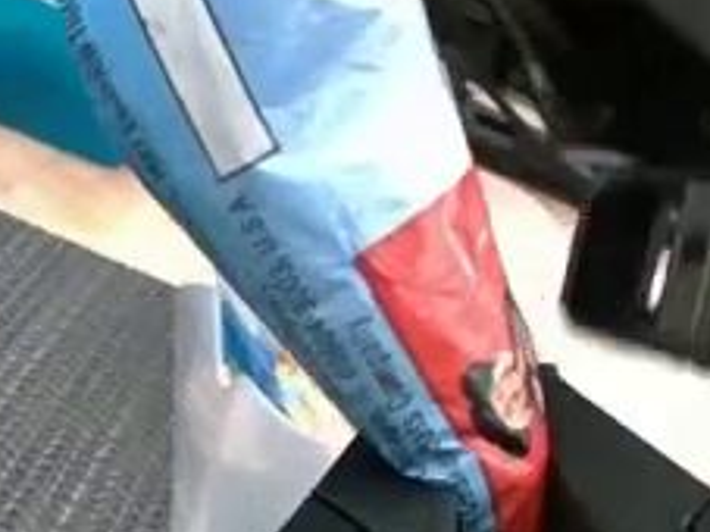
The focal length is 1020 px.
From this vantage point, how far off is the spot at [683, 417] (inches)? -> 19.3
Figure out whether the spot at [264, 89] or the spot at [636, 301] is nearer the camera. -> spot at [264, 89]
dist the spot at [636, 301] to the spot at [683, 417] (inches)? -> 13.5
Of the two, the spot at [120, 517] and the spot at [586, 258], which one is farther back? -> spot at [120, 517]
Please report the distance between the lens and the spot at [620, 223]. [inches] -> 7.2
